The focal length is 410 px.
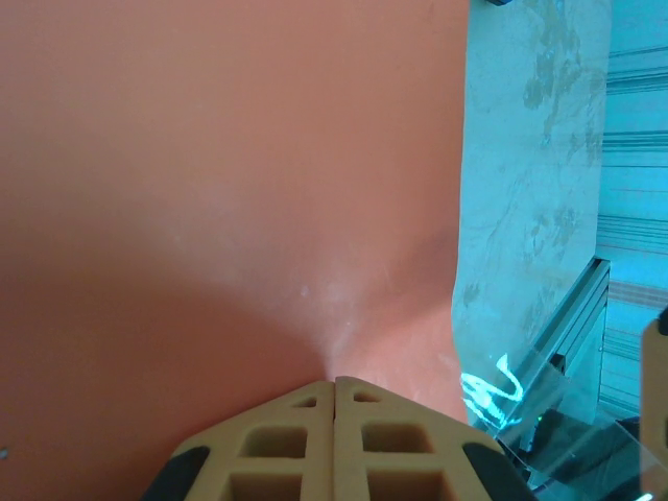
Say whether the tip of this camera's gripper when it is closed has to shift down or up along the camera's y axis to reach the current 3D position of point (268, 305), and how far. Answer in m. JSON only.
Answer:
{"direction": "up", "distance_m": 0.024}

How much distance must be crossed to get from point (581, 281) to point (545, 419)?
225mm

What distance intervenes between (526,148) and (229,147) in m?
0.316

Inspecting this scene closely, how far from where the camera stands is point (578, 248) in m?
0.474

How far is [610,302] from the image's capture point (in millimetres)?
618

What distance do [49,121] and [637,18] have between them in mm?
605

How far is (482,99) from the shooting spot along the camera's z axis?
260 millimetres

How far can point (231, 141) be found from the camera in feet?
0.211

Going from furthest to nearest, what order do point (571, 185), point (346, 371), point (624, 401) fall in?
point (624, 401) > point (571, 185) > point (346, 371)

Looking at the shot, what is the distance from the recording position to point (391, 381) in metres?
0.107

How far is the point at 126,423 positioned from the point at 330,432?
32 mm

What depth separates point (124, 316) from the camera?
57 millimetres

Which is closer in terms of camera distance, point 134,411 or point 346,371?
point 134,411

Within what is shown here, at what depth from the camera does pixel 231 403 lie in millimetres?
73

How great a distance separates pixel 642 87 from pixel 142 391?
2.007ft

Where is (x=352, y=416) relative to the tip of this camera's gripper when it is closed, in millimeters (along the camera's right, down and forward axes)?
(3, -4, -22)

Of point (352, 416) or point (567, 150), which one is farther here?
point (567, 150)

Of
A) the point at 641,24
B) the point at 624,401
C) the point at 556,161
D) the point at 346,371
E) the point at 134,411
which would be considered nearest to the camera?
the point at 134,411

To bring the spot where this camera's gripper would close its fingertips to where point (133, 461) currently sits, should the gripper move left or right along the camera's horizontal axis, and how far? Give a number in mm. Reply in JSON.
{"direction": "left", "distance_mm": 31}

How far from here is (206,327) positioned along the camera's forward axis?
66 mm

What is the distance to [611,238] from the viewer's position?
0.575 m

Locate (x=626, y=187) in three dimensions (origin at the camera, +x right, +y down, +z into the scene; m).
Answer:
(0.392, -0.080, 0.531)

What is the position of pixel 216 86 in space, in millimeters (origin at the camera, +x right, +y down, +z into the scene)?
(-17, -24, 61)

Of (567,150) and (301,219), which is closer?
(301,219)

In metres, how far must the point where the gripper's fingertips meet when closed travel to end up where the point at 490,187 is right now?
0.236

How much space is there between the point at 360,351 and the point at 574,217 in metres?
0.439

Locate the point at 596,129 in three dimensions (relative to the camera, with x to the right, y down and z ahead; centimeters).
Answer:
(29.5, -13.0, 44.6)
